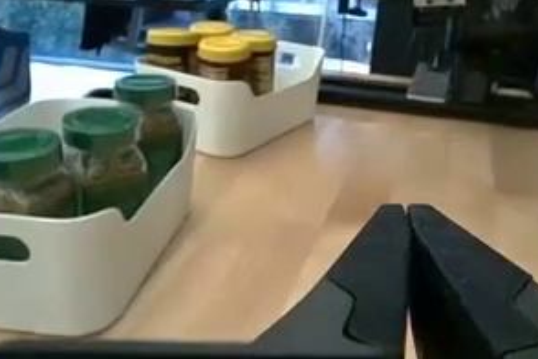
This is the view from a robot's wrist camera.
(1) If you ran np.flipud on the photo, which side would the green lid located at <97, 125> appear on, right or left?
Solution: left
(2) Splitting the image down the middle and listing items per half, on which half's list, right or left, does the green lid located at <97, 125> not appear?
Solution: right
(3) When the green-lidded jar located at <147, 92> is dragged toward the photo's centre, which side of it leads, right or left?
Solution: right
